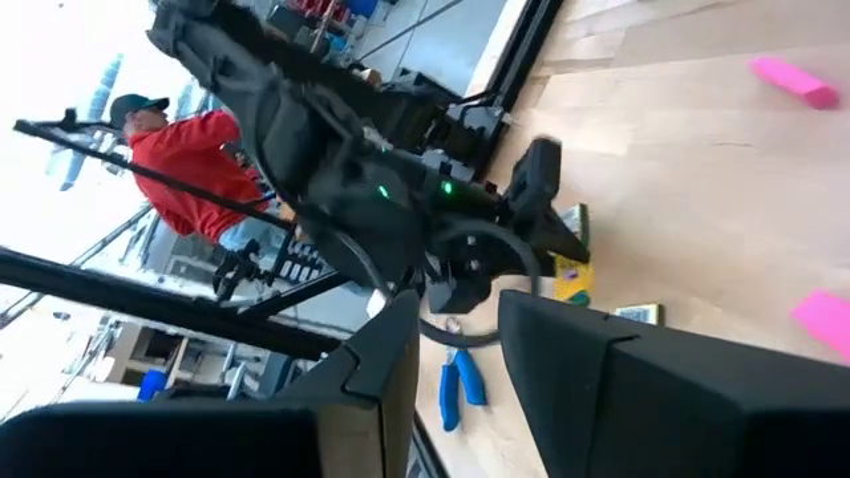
L/R offset from the jaws to the pink eraser block at 780,73 (cm; count right as positive) = +22.4
TCP advance needed to reach the pink eraser block at 780,73 (cm) = 20.6
gripper-frame vertical shift to the pink eraser block at 780,73 (cm; use signs: + is up) = +5.7
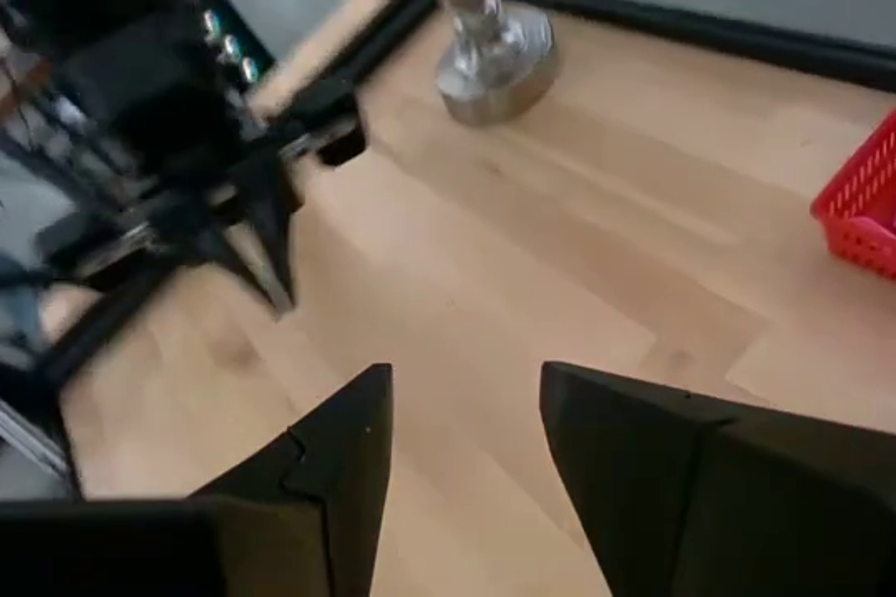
L/R offset from the jaws to the red tray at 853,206 (cm; count right as positive) = +25.6
TCP advance needed to reach the red tray (cm) = 23.4
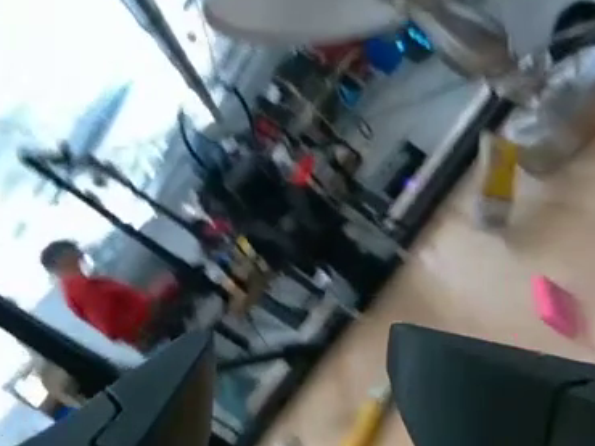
L/R offset from the jaws to the pink eraser block (cm; count right as positive) = +20.1
TCP advance needed to reach the pink eraser block (cm) = 24.1
